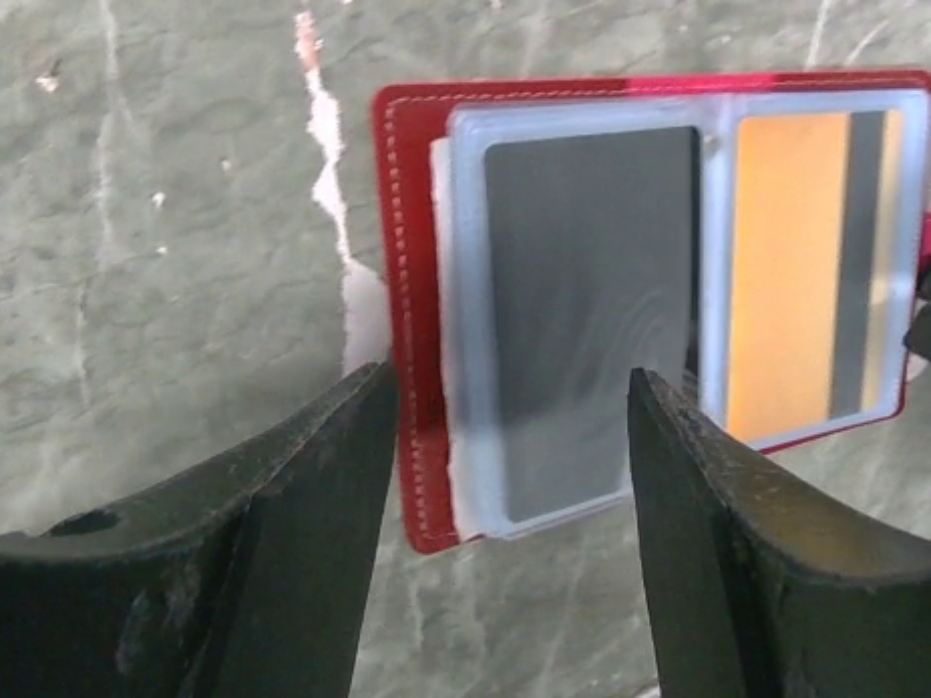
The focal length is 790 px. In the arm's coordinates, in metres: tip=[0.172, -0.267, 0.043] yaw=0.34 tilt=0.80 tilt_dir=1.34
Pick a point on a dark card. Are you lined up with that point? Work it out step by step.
Dark card: pixel (588, 308)
Where the gripper would land if it went straight down: (496, 358)
Gap right in the image ≈ 0.021 m
Gap up in the image ≈ 0.009 m
Image right, in the arm's axes = (cos(yaw), sin(yaw)) = (cos(0.34), sin(0.34)) = (0.943, 0.333)
Image up, in the arm's axes = (-sin(yaw), cos(yaw)) = (-0.333, 0.943)
Move = gap right × image right + gap up × image up = 0.021 × (0.943, 0.333) + 0.009 × (-0.333, 0.943) = (0.017, 0.015) m
Goal = tip + move = (0.172, -0.267) + (0.017, 0.015) = (0.189, -0.252) m
Length of the move = √(0.017² + 0.015²) = 0.023 m
Lined up (within 0.02 m)? 0.023 ≥ 0.02, so no
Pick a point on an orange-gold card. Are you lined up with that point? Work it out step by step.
Orange-gold card: pixel (795, 266)
Where the gripper would land if it went straight down: (496, 358)
Gap right in the image ≈ 0.083 m
Gap up in the image ≈ 0.013 m
Image right, in the arm's axes = (cos(yaw), sin(yaw)) = (cos(0.34), sin(0.34)) = (0.943, 0.333)
Image up, in the arm's axes = (-sin(yaw), cos(yaw)) = (-0.333, 0.943)
Move = gap right × image right + gap up × image up = 0.083 × (0.943, 0.333) + 0.013 × (-0.333, 0.943) = (0.074, 0.040) m
Goal = tip + move = (0.172, -0.267) + (0.074, 0.040) = (0.246, -0.227) m
Length of the move = √(0.074² + 0.040²) = 0.084 m
Lined up (within 0.02 m)? 0.084 ≥ 0.02, so no
